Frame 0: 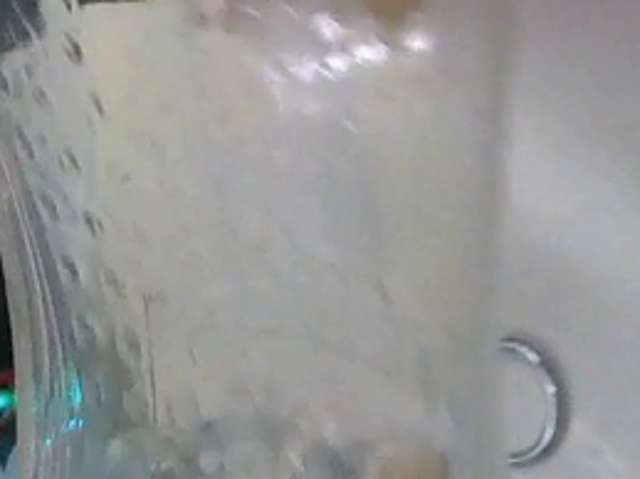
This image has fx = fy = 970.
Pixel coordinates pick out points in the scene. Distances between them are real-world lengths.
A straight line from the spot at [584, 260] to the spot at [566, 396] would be 4.1 centimetres long.
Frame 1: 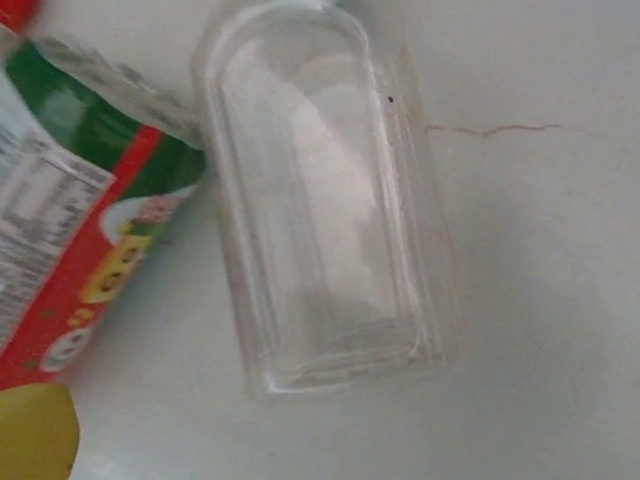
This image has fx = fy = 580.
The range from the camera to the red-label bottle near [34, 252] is 15.6 centimetres.
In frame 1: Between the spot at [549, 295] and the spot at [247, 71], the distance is 11.2 centimetres.
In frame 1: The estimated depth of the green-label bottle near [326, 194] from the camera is 13.5 centimetres.
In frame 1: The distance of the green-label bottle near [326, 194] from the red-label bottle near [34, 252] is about 8.1 centimetres.
